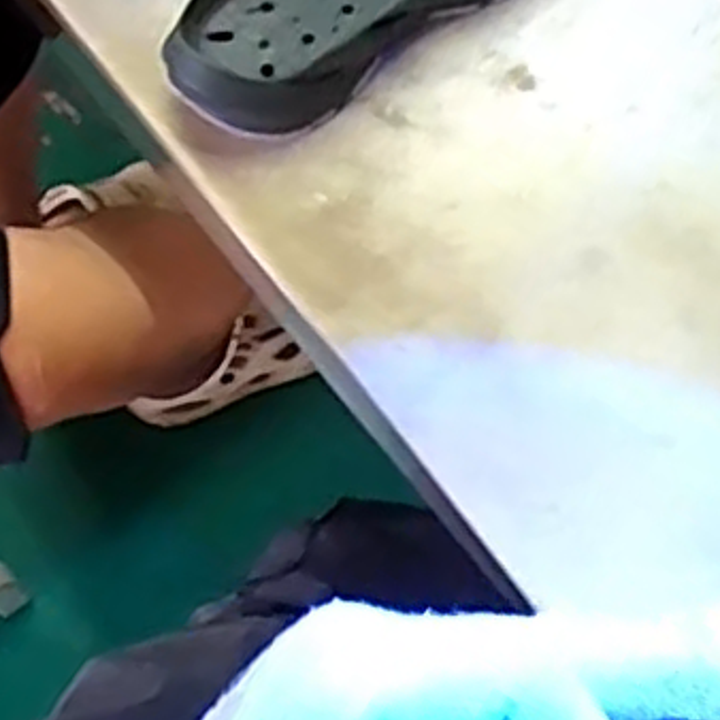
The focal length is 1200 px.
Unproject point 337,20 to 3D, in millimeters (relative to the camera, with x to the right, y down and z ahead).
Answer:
(-10, -162, 568)

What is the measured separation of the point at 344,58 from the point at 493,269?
121mm

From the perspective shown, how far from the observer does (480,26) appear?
0.587m

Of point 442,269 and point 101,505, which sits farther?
point 101,505

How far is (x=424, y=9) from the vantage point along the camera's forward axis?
1.900ft

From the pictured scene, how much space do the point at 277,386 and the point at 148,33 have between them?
737 millimetres

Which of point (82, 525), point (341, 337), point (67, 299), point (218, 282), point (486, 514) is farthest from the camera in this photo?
point (82, 525)

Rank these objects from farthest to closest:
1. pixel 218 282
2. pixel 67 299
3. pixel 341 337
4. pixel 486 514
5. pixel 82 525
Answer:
1. pixel 82 525
2. pixel 218 282
3. pixel 67 299
4. pixel 341 337
5. pixel 486 514

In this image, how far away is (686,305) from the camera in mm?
517

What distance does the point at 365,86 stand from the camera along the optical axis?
57.5 centimetres

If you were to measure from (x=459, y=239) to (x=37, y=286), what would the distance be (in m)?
0.232

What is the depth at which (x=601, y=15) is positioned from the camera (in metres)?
0.591

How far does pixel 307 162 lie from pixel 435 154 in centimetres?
6.0

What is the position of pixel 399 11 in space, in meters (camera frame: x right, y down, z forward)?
(0.019, -0.165, 0.561)

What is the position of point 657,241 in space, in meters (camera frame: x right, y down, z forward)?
(0.134, -0.054, 0.532)

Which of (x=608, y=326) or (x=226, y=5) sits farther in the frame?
(x=226, y=5)

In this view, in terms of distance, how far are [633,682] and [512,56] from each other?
38.4cm

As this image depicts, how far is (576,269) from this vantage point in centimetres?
52.8

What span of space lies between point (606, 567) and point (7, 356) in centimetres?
32.6

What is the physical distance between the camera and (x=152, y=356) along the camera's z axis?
73.8cm

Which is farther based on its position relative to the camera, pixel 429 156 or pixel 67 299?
pixel 67 299

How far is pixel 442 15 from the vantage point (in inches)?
23.00

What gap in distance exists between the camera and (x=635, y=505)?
475 millimetres
